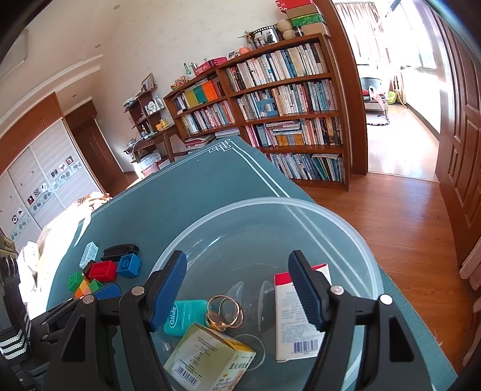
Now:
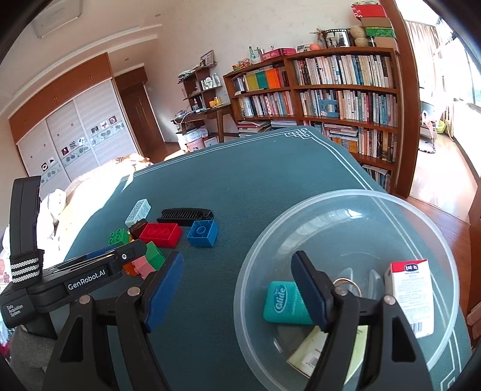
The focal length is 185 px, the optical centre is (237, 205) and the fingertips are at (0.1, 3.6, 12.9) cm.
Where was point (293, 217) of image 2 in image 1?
[189, 238]
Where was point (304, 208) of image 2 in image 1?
[198, 226]
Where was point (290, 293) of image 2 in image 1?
[180, 310]
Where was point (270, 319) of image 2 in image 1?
[168, 332]
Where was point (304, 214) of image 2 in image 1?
[201, 232]
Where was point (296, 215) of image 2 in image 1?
[192, 235]
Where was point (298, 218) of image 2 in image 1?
[195, 237]
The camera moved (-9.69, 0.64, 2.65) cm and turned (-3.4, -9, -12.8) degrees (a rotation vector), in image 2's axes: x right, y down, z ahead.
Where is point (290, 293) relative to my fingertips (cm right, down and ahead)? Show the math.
Same point in image 1: (180, 310)
Lens distortion: too large to triangulate
Estimated depth ~ 14.2 cm
Right of the camera ~ 4.6 cm
Down from the camera ~ 7.5 cm
From the fingertips = (right, down, depth) - fingertips = (4.6, 7.5, 14.2) - (0.1, 3.6, 12.9) = (4.5, 3.9, 1.3) cm
Is that point where the fingertips would close? no
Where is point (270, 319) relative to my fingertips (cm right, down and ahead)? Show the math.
Same point in image 1: (168, 332)
Lens distortion: too large to triangulate
Estimated depth ~ 13.3 cm
Right of the camera ~ 2.8 cm
Down from the camera ~ 9.6 cm
From the fingertips = (right, down, depth) - fingertips = (2.8, 9.6, 13.3) - (0.1, 3.6, 12.9) = (2.7, 6.0, 0.4) cm
Is that point where the fingertips would close? no
